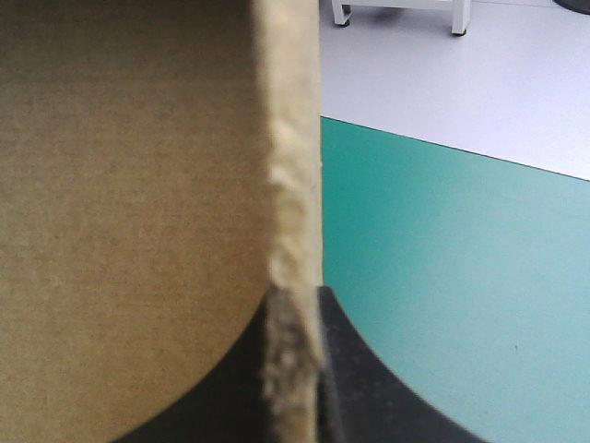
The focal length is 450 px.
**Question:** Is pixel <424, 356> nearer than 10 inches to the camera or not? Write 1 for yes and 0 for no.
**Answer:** 0

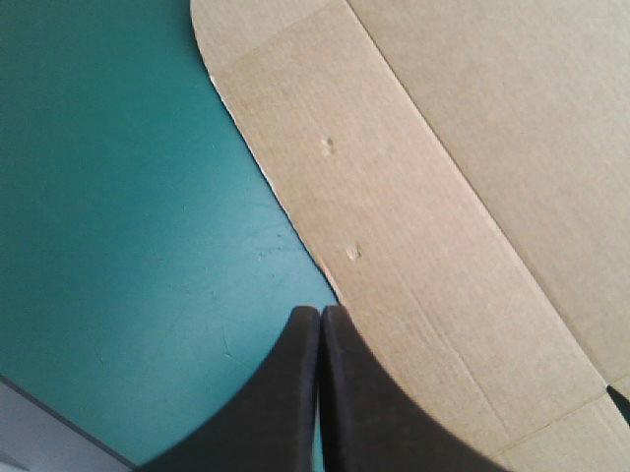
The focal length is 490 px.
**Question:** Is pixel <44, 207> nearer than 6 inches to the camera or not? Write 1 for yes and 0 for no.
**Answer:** 0

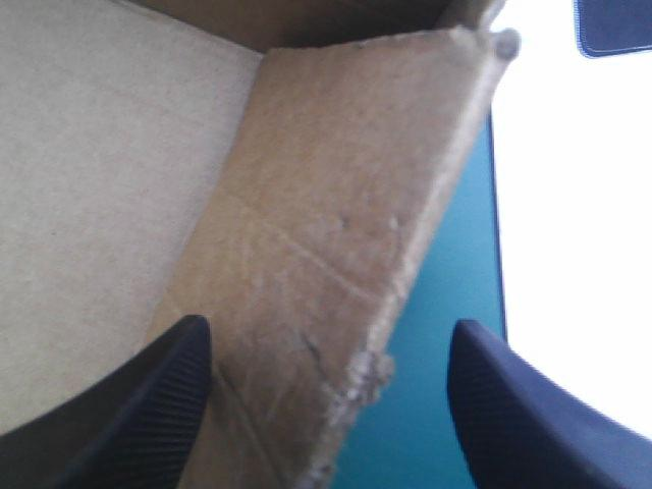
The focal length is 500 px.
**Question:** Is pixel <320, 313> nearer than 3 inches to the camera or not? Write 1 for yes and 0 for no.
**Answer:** 0

